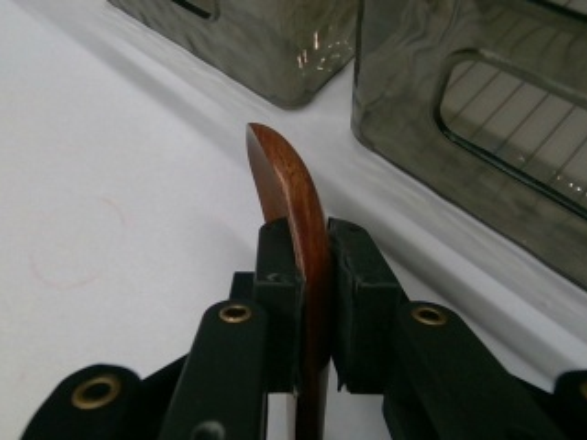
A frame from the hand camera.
Tell me: the brown wooden utensil at 288,197 or pixel 116,68, which is nearer the camera?
The brown wooden utensil at 288,197.
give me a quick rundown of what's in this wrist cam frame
A black gripper with brass-colored rings at its joints is in front, holding a reddish-brown wooden piece with a curved tip. Behind it, two smoky grey see-through containers with cutout handles sit on a white surface.
Say the depth of pixel 503,290.
About 12.9 cm.
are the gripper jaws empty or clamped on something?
clamped on something
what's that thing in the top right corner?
a smoky grey translucent bin
Using depth, how far is pixel 582,21 from the brown wooden utensil at 288,197?
About 6.4 cm.
